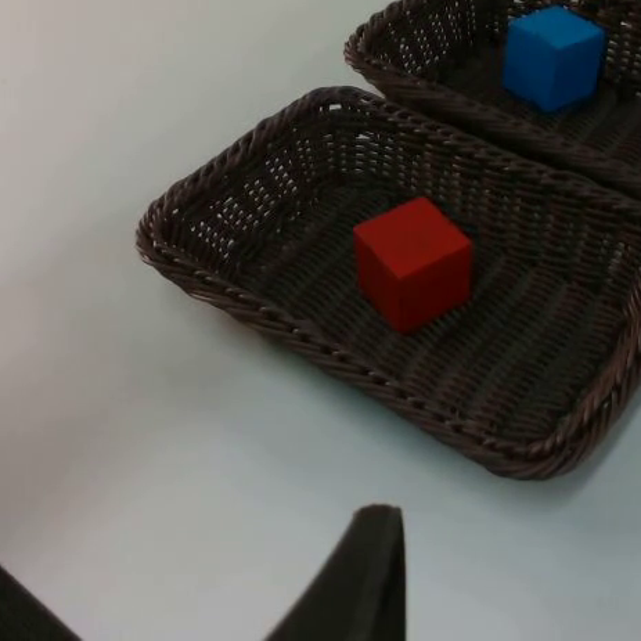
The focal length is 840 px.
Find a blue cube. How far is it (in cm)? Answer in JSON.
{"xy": [554, 46], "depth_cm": 57.9}
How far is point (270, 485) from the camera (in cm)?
43.7
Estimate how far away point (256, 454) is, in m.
0.450
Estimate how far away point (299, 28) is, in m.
0.739
